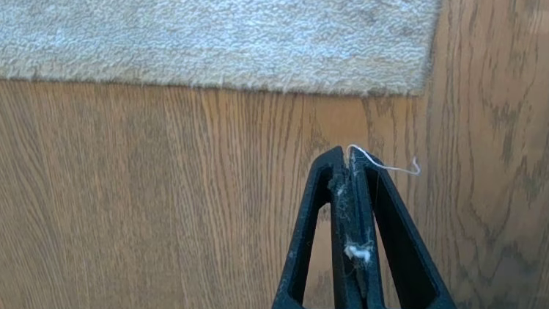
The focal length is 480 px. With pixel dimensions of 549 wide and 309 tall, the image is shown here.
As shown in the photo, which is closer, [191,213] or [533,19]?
[533,19]

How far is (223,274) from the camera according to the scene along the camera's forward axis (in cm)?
52.2

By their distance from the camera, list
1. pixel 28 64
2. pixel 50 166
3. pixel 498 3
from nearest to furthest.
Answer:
pixel 498 3 → pixel 28 64 → pixel 50 166

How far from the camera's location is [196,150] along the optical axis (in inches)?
18.45

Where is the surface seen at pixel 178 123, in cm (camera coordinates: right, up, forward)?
(-9.0, 2.8, 46.0)

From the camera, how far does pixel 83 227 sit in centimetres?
51.6

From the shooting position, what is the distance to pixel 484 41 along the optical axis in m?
0.41

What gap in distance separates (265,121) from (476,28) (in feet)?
0.66

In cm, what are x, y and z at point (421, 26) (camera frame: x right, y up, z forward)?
(12.1, 10.5, 39.2)

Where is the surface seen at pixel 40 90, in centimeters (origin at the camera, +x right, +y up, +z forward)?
(-21.7, 5.8, 46.0)

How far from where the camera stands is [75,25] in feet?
1.39

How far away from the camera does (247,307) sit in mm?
537

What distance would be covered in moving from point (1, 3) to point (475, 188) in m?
0.46

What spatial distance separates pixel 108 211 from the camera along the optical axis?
1.657ft

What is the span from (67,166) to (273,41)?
248 millimetres

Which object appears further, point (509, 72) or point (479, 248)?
point (479, 248)

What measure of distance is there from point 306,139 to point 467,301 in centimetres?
26.2

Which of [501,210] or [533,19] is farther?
[501,210]

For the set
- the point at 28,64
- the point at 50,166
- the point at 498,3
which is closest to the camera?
the point at 498,3

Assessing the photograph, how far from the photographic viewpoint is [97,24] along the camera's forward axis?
0.42 m

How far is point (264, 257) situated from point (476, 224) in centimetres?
22.5

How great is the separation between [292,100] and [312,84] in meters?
0.04

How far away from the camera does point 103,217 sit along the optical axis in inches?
20.03
